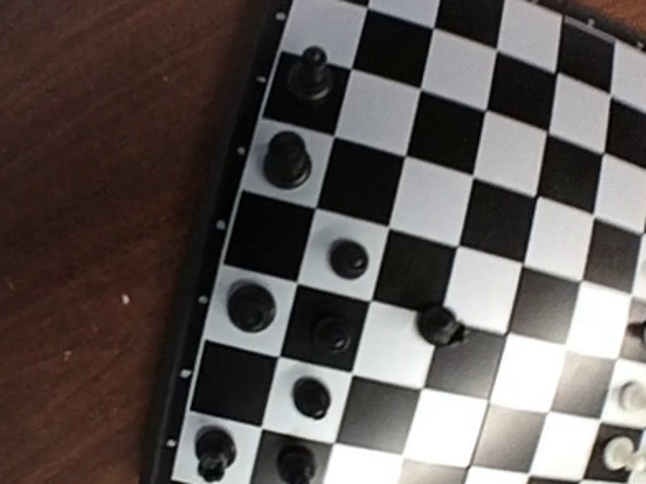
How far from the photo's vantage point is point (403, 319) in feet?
0.760

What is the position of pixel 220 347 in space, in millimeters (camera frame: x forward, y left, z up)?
(224, 42, -43)

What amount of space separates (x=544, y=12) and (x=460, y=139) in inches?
3.35

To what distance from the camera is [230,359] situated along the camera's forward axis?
0.734 ft

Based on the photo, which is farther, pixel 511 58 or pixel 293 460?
pixel 511 58

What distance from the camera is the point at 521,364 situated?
0.236 meters

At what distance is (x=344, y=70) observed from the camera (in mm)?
233

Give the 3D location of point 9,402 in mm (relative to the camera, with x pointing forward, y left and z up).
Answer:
(228, 149, -75)

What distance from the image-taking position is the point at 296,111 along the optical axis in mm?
231

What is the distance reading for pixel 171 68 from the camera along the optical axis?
24.2 cm

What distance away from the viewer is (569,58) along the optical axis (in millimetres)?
246

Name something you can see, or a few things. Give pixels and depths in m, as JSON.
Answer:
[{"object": "board", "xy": [440, 204], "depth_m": 0.235}]

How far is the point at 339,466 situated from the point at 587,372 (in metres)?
0.125

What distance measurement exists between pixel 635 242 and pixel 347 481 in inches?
7.01

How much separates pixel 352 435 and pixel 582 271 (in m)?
0.129

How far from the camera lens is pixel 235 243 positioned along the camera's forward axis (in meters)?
0.226
